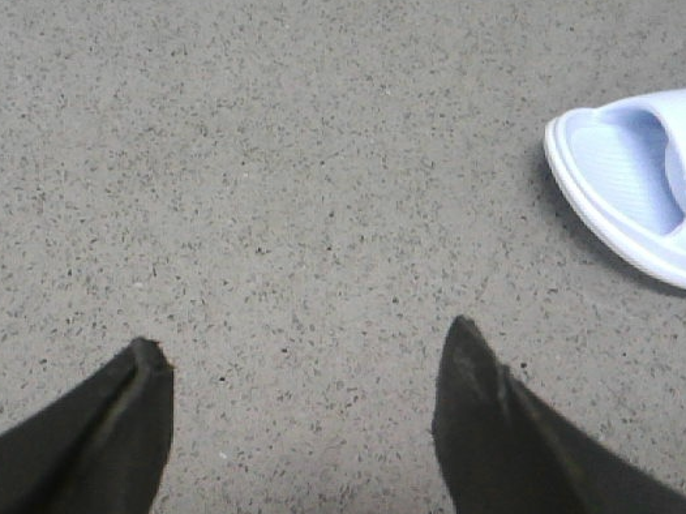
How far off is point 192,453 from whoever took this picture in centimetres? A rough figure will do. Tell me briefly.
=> Estimated at 25 cm.
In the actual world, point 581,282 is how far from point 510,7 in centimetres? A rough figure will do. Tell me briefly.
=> Estimated: 20 cm.
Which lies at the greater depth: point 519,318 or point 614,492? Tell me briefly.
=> That's point 519,318.
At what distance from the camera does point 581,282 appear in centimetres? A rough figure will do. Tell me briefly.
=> It's about 30 cm away.
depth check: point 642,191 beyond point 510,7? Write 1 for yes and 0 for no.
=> 0
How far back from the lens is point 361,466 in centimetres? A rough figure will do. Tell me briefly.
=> Point 361,466 sits about 25 cm away.
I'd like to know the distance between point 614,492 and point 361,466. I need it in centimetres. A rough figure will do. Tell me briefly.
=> Close to 19 cm.
